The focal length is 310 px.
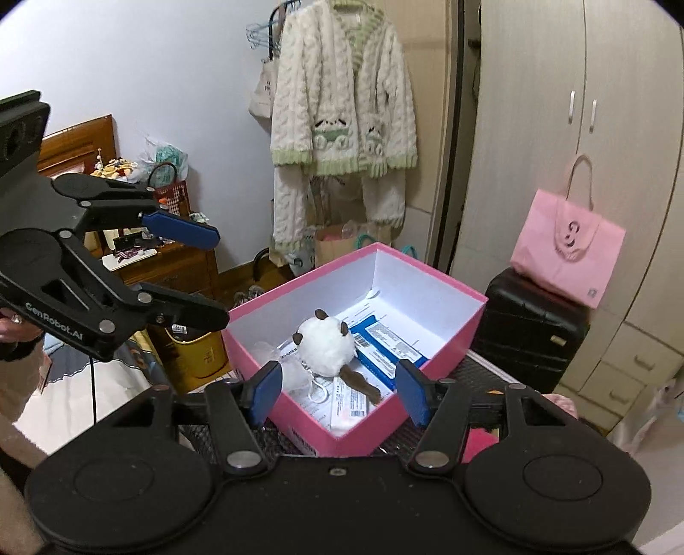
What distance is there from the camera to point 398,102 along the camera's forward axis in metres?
0.980

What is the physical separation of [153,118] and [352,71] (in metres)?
0.861

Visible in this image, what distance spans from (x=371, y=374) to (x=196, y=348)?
90.7cm

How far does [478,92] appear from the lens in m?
0.885

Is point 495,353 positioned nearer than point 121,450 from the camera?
No

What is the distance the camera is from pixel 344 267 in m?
0.477

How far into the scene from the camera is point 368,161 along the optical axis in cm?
105.7

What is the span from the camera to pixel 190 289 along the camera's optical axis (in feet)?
3.879

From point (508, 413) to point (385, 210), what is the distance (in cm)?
132.4

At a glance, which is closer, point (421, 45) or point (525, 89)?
point (525, 89)

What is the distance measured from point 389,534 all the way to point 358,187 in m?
1.489

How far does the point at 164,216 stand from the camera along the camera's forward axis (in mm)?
186

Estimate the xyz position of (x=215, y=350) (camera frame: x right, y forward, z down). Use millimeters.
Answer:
(-476, 1177, 211)

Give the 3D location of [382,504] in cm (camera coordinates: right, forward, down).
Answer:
(0.8, 4.5, 3.5)

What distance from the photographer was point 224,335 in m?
0.353

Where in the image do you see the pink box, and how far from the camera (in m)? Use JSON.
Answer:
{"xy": [435, 357], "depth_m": 0.320}

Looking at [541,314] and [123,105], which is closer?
[541,314]

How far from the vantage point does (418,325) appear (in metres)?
0.508
